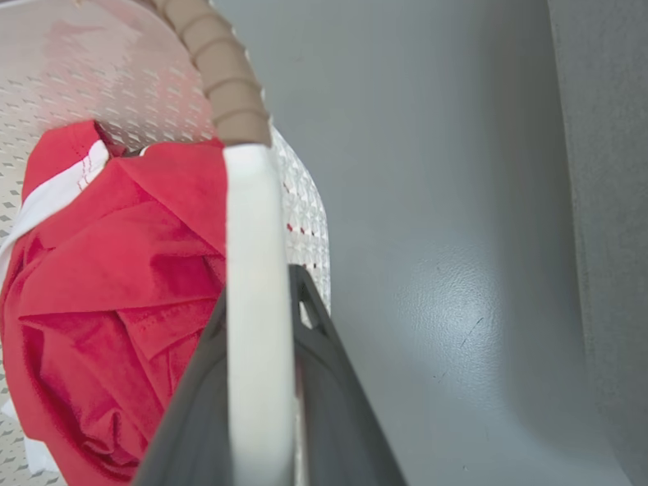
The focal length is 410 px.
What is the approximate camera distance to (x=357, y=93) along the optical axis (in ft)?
1.155

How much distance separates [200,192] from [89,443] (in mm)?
125

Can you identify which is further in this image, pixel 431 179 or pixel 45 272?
pixel 431 179

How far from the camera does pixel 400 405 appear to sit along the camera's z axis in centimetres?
38.1

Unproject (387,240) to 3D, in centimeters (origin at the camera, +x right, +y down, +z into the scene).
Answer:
(5.8, -0.2, 39.4)

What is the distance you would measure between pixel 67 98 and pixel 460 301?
341 millimetres

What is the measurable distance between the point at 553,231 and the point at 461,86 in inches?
5.75

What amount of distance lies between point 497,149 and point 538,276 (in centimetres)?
11.5

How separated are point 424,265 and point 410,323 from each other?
0.178 ft

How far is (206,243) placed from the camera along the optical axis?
0.157 meters

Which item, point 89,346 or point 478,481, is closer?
point 89,346

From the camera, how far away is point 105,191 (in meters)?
0.169

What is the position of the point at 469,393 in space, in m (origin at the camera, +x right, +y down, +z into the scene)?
(0.125, 0.131, 0.372)

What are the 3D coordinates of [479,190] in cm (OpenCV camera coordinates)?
(13.6, -4.7, 38.7)

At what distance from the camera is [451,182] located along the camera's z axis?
0.387 meters

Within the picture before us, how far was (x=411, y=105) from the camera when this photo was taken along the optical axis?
0.360 m

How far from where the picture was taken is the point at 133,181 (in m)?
0.164

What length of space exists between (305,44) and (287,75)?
0.033m

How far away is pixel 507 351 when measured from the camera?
36.9cm

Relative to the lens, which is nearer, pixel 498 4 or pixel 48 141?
pixel 48 141

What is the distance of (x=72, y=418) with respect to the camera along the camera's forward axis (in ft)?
0.549
